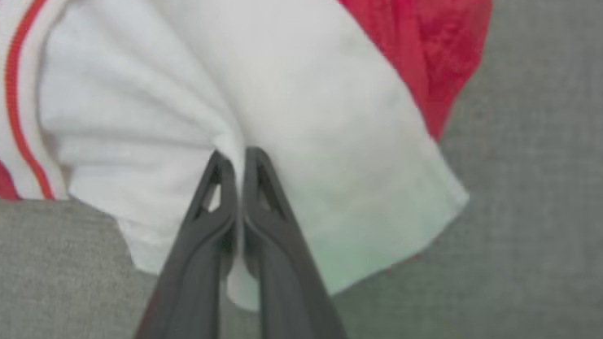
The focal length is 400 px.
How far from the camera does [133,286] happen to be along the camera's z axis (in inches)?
5.12

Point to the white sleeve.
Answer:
[218,84]

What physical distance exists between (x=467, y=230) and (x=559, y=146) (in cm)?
4.0

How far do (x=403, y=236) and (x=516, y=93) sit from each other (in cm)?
6.0

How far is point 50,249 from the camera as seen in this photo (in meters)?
0.13

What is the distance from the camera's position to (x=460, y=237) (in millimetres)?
137

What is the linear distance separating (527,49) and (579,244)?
0.208 ft

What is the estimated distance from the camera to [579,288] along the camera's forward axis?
0.14 meters

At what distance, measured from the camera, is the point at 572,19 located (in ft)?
0.47

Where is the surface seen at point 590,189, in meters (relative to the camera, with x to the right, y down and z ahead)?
(0.089, 0.006, 0.139)

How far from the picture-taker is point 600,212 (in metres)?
0.14

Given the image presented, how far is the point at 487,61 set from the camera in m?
0.14

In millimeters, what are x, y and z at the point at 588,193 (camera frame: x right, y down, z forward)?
(89, 7, 139)

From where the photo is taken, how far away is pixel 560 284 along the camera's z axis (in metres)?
0.14

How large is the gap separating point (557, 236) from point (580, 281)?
0.01m
